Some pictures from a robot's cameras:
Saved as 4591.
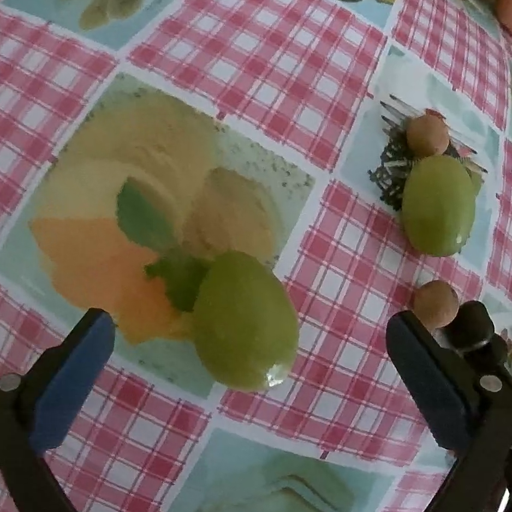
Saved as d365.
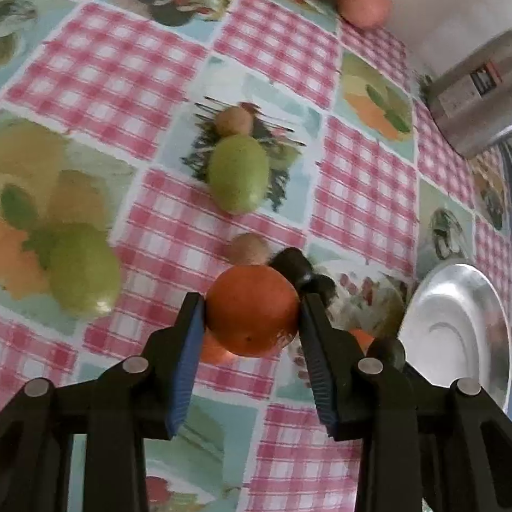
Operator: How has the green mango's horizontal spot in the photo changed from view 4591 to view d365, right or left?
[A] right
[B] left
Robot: B
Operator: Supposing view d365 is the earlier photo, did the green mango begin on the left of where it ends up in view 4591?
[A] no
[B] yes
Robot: B
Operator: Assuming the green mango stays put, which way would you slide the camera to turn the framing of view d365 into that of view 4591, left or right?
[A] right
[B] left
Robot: B
